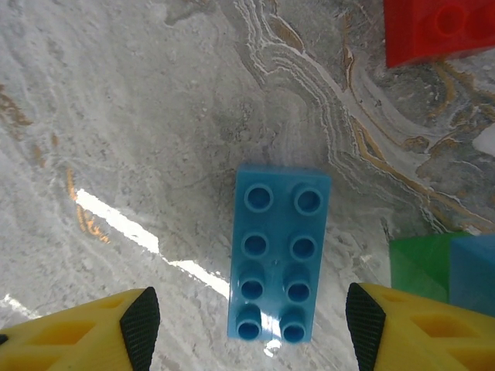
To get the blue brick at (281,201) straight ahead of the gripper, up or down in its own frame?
up
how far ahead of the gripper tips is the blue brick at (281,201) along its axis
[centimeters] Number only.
2.0
